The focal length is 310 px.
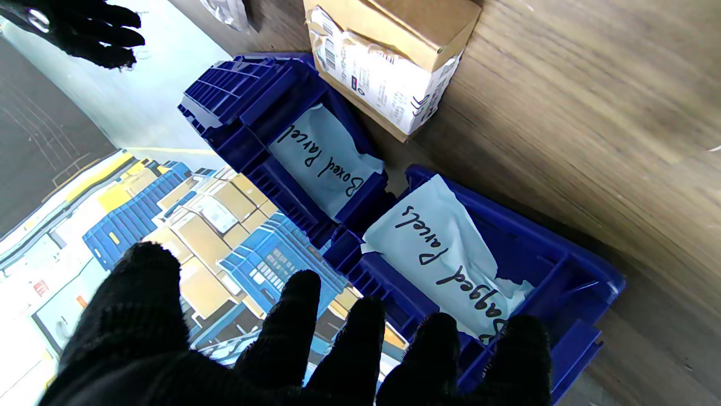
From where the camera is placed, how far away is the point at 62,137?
0.660 meters

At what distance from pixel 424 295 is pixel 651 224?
14.4 cm

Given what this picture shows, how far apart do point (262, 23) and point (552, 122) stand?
0.345 metres

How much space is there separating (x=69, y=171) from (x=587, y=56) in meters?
0.839

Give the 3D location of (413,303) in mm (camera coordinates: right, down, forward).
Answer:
(52, 73, 239)

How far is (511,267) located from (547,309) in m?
0.038

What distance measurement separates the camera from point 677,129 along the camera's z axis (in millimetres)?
126

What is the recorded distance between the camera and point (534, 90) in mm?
164

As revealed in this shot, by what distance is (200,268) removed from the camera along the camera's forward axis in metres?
0.538

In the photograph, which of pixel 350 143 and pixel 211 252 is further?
pixel 211 252

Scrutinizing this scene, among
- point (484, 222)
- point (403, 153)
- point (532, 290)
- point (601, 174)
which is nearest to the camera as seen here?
point (601, 174)

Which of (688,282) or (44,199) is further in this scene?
(44,199)

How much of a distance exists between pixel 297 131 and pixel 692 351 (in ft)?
1.252

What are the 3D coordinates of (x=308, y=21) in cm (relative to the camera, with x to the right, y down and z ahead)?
(-2.6, -13.1, 21.5)

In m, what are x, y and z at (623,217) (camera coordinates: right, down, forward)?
(0.166, 0.006, 0.182)

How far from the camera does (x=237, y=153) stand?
30.4cm

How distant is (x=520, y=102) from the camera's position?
177 mm

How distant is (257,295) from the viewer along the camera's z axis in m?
0.519

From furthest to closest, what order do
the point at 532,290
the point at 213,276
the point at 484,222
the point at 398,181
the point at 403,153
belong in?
the point at 213,276 > the point at 398,181 > the point at 403,153 > the point at 484,222 > the point at 532,290

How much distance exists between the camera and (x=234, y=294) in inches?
20.41

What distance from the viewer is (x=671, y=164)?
0.452 feet

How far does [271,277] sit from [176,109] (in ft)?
1.456

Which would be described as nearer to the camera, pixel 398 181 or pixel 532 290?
pixel 532 290
